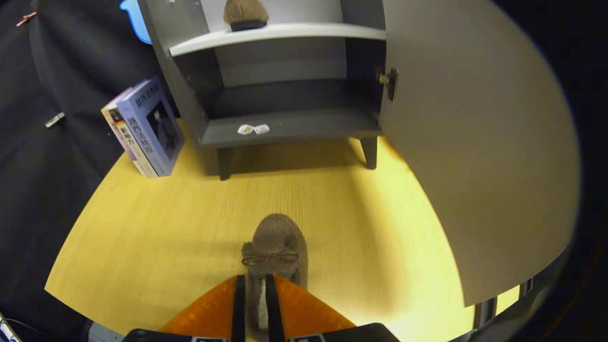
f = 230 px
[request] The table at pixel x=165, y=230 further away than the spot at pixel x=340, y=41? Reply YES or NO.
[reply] NO
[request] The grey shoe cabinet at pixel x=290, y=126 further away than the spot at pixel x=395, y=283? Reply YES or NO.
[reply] YES
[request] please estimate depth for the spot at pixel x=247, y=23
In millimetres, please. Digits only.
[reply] 274
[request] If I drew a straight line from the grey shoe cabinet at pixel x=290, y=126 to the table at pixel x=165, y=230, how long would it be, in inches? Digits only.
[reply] 13.2
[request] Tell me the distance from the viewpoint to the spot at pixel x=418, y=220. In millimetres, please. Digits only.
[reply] 388
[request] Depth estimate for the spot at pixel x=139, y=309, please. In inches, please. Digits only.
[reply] 9.3
